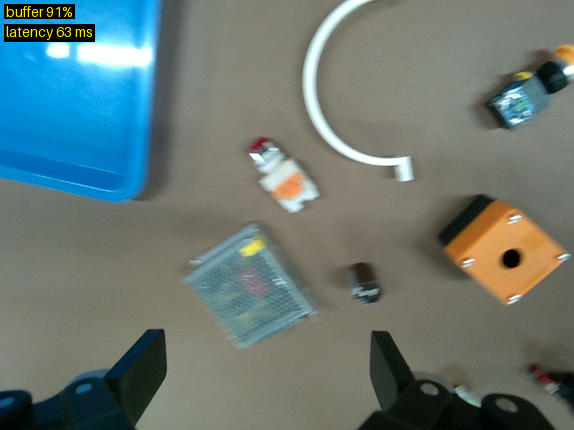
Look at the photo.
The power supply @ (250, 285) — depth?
38.3 centimetres
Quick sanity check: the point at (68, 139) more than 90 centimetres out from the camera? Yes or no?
no
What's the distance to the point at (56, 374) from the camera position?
48.9 centimetres
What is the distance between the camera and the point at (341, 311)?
42.8 centimetres
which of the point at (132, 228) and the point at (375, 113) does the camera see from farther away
the point at (132, 228)
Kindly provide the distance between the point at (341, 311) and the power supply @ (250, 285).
12.3 centimetres
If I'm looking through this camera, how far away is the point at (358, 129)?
36.3 centimetres
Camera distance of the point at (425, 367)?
44.6 centimetres
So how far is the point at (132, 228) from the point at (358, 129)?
28.4 centimetres
